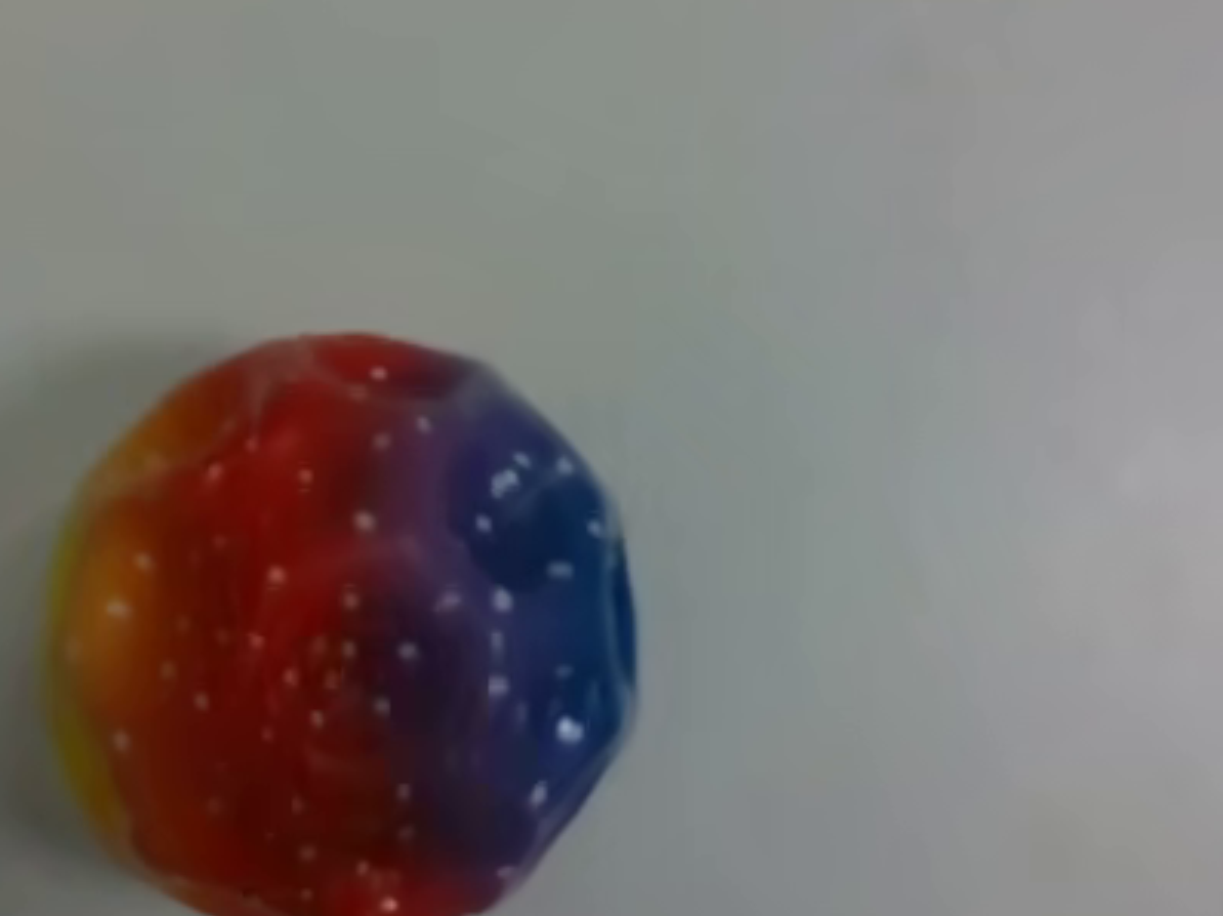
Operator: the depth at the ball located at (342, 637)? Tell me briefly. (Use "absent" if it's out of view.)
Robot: 16.2 cm, roughly.
